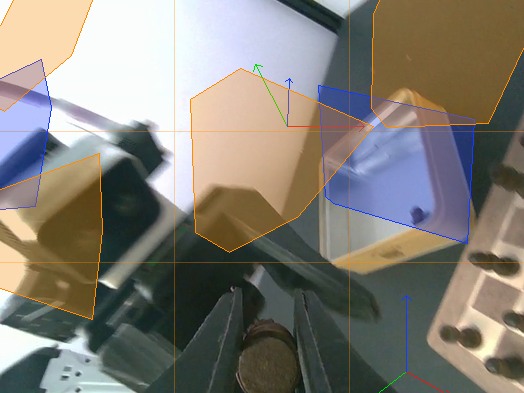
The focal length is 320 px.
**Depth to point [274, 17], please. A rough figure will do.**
approx. 30 inches

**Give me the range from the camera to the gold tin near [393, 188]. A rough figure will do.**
approx. 17 inches

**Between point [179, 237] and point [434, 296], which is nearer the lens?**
point [179, 237]

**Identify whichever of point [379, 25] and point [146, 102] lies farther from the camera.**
point [146, 102]

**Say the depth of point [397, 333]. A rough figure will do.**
approx. 14 inches

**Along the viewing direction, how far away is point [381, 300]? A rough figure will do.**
approx. 15 inches

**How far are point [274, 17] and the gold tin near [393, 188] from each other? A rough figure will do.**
approx. 22 inches

